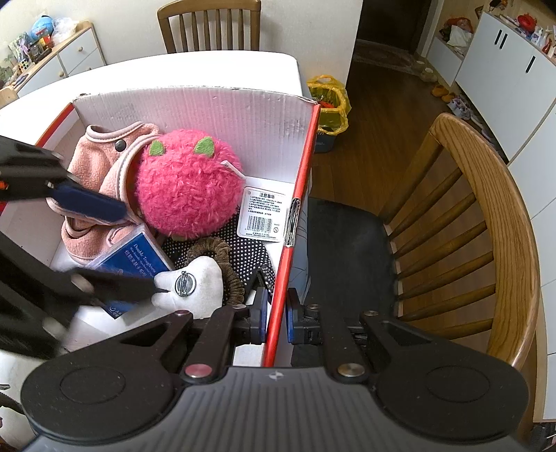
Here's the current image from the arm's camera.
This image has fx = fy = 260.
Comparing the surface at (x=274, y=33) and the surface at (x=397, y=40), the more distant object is the surface at (x=397, y=40).
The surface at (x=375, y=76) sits 6 feet from the camera.
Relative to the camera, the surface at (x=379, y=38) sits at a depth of 6 feet.
